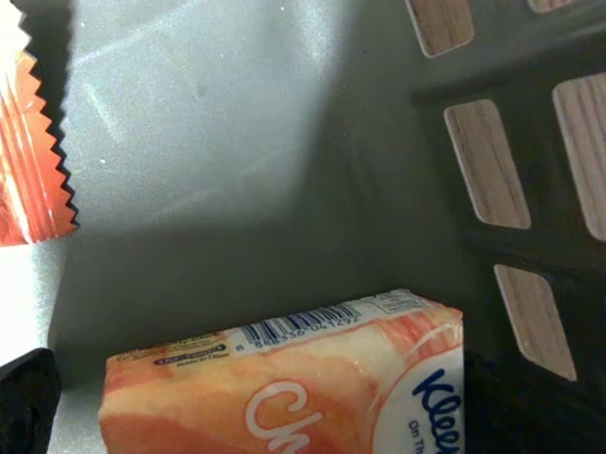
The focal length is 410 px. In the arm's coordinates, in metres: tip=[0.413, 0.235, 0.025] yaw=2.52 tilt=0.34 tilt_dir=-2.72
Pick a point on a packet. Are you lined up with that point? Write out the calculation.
Packet: pixel (332, 380)
Spot straight below the gripper: (246, 372)
Gap right in the picture ~ 0.013 m
Gap up in the picture ~ 0.008 m
Picture right, in the arm's axes = (cos(yaw), sin(yaw)) = (cos(2.52), sin(2.52)) = (-0.813, 0.582)
Picture up, in the arm's axes = (-sin(yaw), cos(yaw)) = (-0.582, -0.813)
Move = gap right * picture right + gap up * picture up = 0.013 * (-0.813, 0.582) + 0.008 * (-0.582, -0.813) = (-0.015, 0.001) m
New position = tip + move = (0.413, 0.235) + (-0.015, 0.001) = (0.398, 0.236) m
Length of the move = sqrt((-0.015)**2 + 0.001**2) = 0.015 m
Lined up (within 0.02 m)? 0.015 < 0.02, so yes
